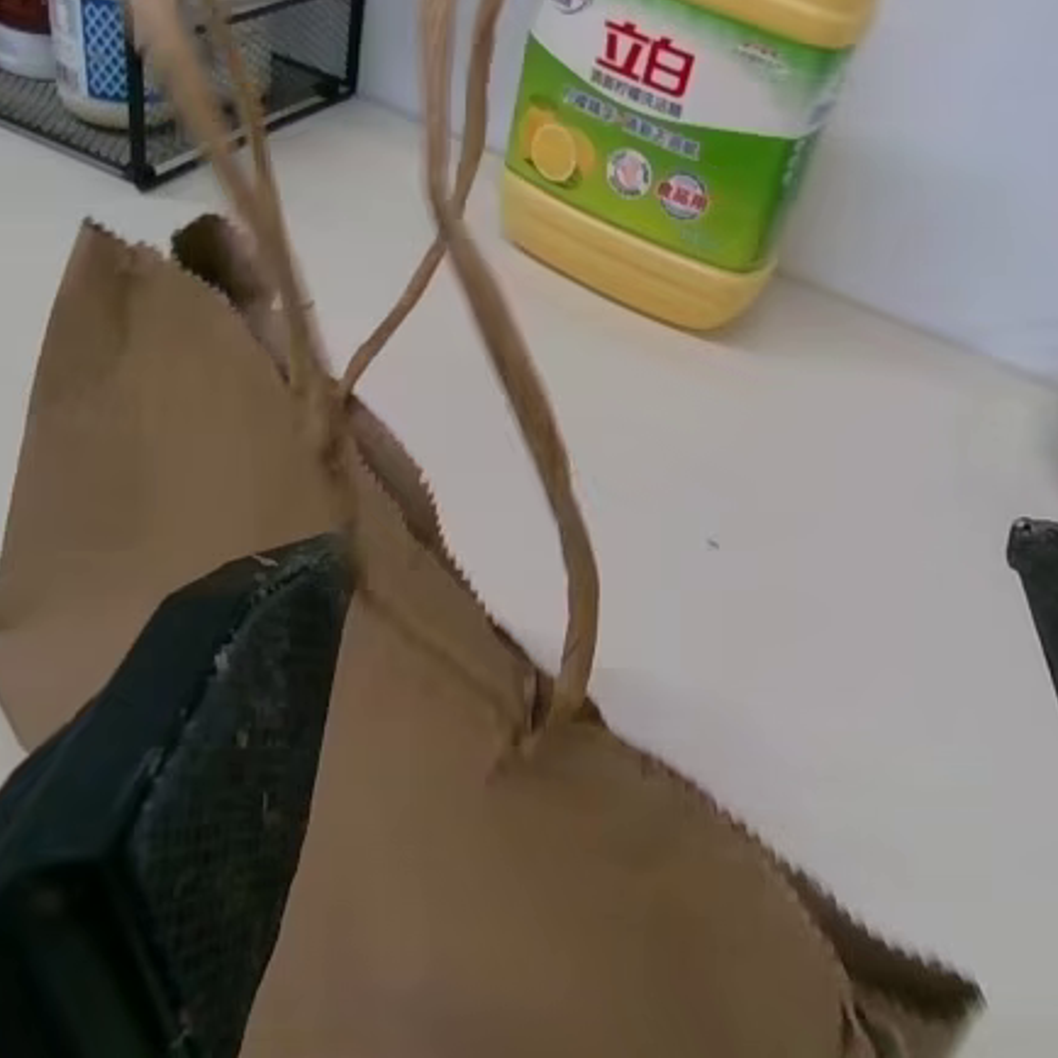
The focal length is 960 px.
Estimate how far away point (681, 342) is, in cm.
47.5
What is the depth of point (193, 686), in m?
0.068
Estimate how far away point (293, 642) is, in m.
0.085
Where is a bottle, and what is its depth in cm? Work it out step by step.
Location: (703, 10)
Opposite edges: (540, 14), (824, 117)
Span in pixels = sqrt((824 - 540)**2 + (117 - 14)**2) = 302 px
Actual span ~ 13.6 cm
Depth = focal length * actual span / span in pixels = 960 * 13.6 / 302 = 43.2 cm
